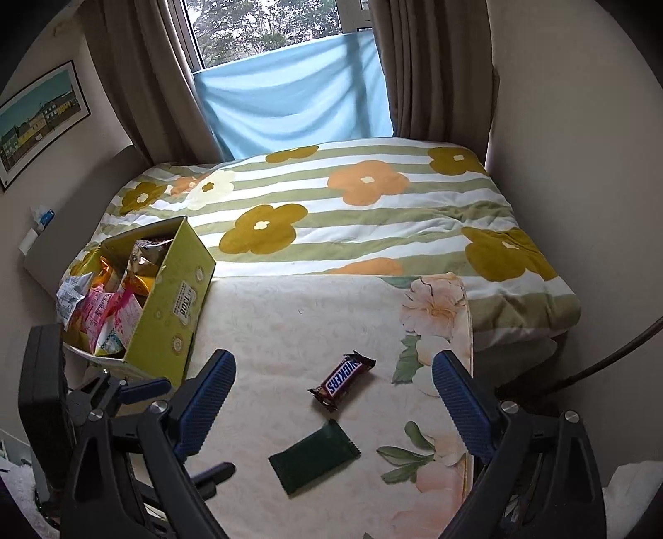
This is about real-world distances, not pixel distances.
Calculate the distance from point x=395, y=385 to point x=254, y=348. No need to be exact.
Around 0.20 meters
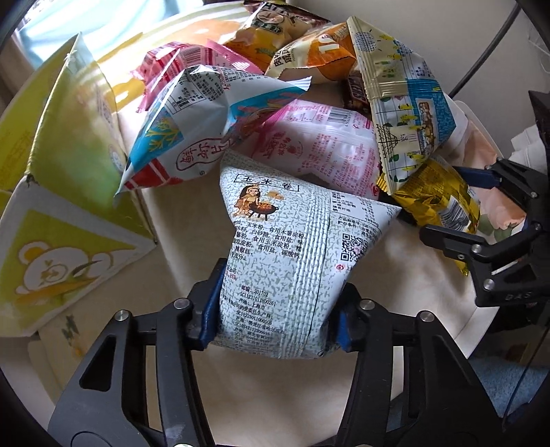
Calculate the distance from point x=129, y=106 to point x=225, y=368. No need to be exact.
Around 0.31 meters
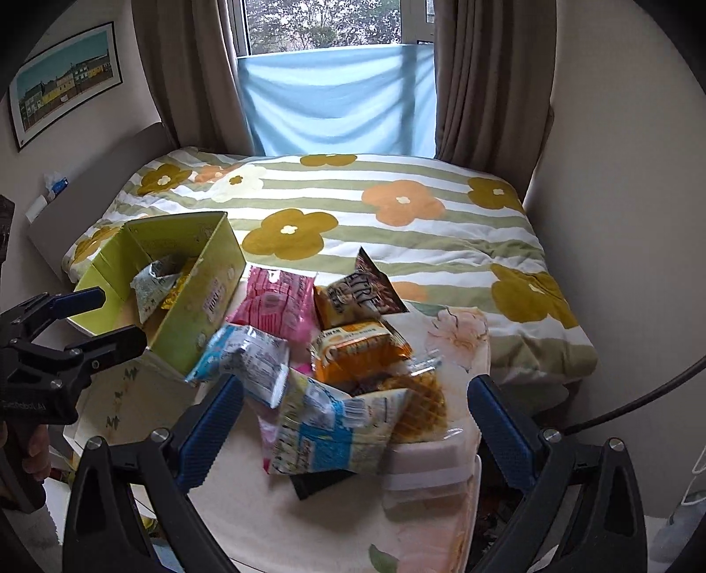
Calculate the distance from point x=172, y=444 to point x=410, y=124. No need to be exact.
Around 1.56 meters
